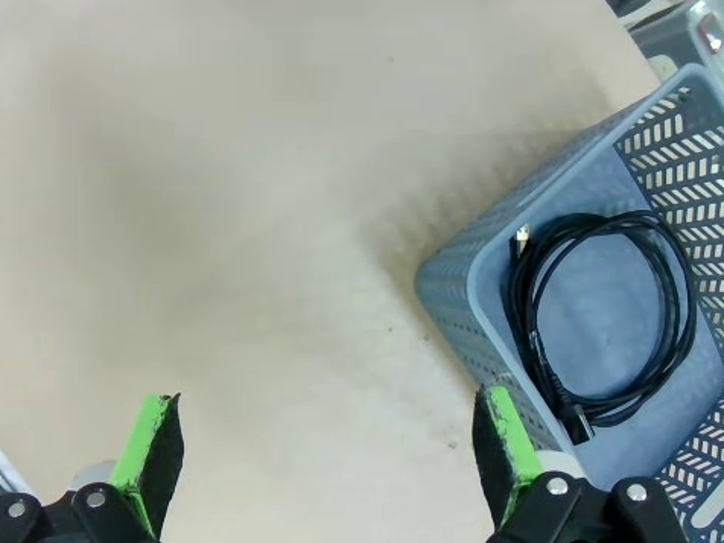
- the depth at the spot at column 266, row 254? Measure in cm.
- 35.2 cm.
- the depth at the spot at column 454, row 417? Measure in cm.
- 37.9 cm.
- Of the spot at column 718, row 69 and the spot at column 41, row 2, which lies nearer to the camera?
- The spot at column 41, row 2.
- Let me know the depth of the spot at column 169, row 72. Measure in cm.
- 33.7 cm.
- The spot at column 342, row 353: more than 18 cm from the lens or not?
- Yes.
